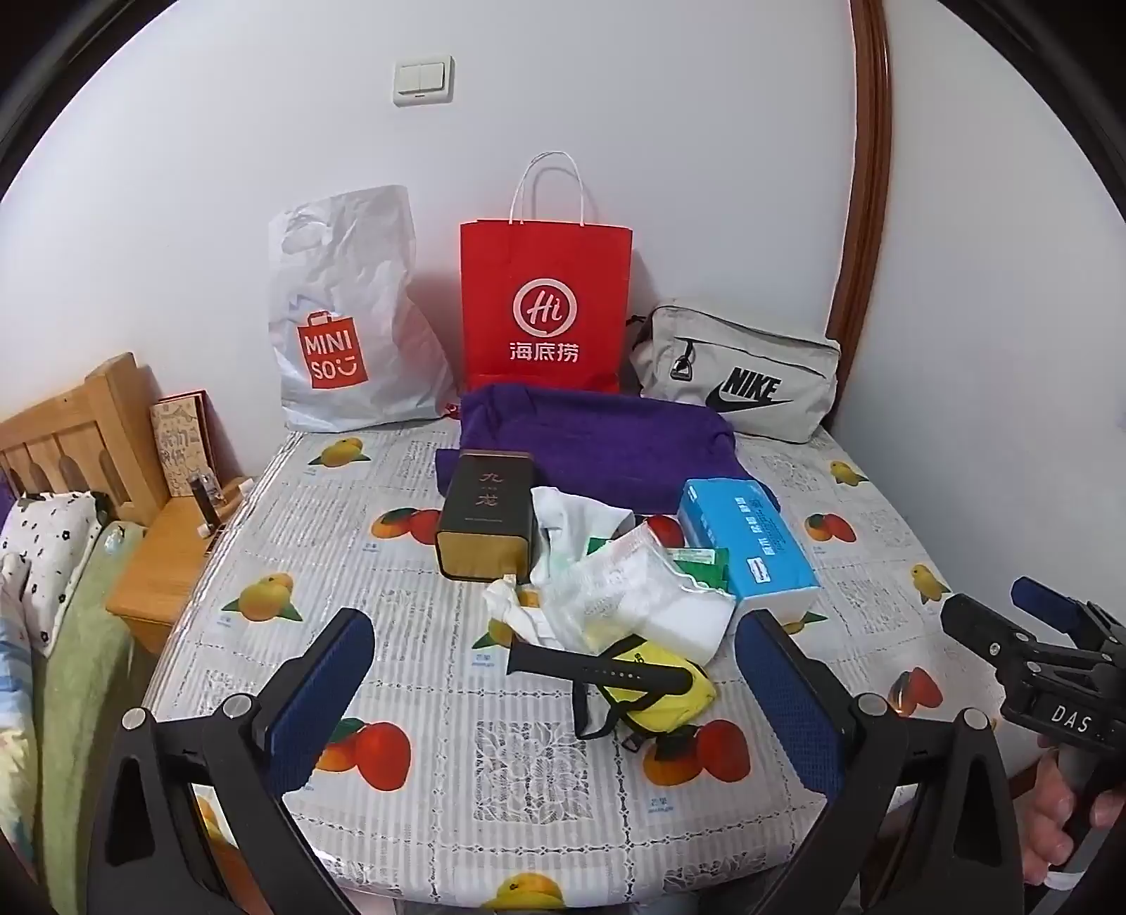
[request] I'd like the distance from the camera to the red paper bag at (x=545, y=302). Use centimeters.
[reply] Around 54.1 cm.
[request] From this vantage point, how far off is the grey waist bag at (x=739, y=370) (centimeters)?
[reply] 58.5 cm.
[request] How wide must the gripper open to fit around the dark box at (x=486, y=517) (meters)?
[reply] roughly 0.081 m
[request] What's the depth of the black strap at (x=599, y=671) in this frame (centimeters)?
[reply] The camera is 28.6 cm from the black strap at (x=599, y=671).
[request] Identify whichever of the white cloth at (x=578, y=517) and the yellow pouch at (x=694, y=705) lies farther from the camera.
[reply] The white cloth is further away.
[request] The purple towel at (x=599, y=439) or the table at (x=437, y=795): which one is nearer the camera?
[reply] The table is in front.
